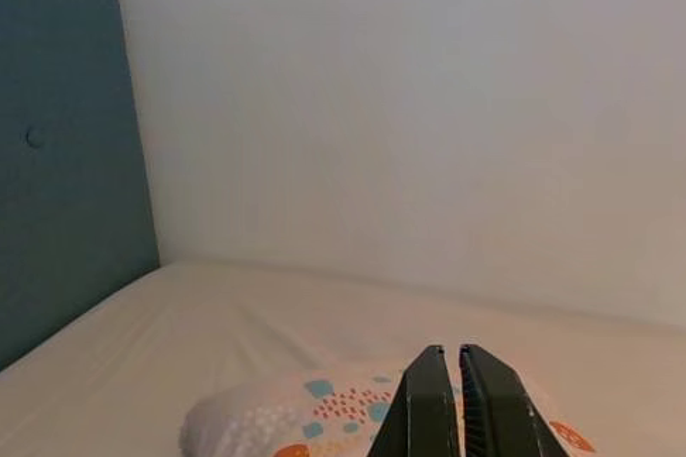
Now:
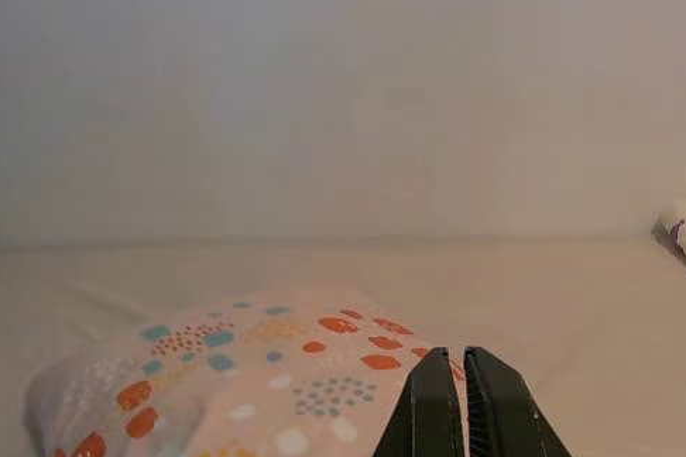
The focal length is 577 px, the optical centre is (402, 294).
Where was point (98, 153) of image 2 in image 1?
[292, 181]
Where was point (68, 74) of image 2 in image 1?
[282, 105]
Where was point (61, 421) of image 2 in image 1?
out of view
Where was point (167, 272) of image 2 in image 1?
[332, 308]
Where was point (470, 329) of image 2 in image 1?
[644, 442]
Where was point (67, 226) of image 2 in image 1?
[250, 245]
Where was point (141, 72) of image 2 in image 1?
[348, 111]
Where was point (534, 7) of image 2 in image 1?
out of view
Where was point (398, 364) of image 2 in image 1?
out of view
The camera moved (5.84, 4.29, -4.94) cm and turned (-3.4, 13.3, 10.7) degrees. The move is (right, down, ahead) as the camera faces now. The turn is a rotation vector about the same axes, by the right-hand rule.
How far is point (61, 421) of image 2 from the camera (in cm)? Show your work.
Match in image 1: out of view, so can't triangulate
Estimated depth ≈ 50.9 cm
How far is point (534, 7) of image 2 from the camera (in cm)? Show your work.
Match in image 1: out of view, so can't triangulate
Estimated depth ≈ 89.8 cm
